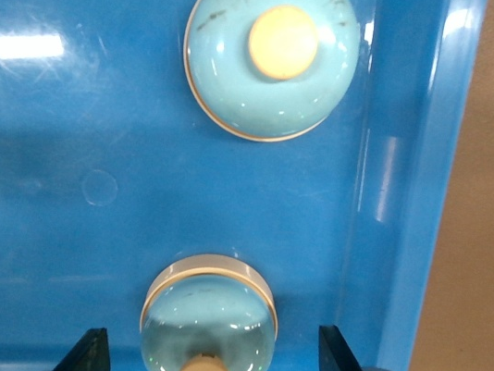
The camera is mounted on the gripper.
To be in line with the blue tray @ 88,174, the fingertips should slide 5.3 centimeters left.
